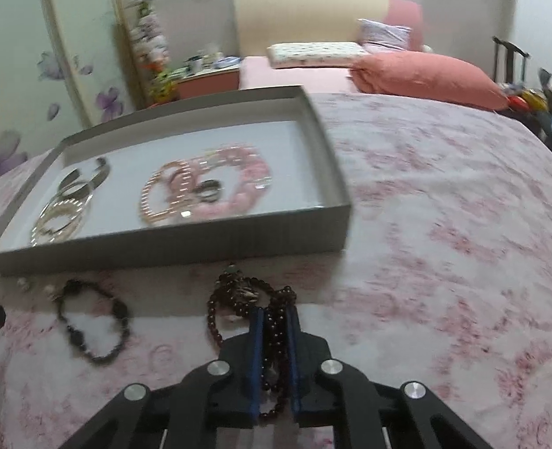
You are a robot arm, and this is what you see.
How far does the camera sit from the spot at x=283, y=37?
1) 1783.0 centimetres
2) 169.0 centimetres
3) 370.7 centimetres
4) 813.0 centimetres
2)
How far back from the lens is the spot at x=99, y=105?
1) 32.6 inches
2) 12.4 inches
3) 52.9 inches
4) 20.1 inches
3)
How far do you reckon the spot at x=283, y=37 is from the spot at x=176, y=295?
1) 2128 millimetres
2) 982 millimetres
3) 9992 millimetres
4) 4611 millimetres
1)
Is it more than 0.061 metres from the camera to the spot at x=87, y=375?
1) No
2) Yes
2)
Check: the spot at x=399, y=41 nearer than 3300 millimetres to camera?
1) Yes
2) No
1)
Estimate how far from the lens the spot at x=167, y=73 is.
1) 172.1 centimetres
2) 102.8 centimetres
1)
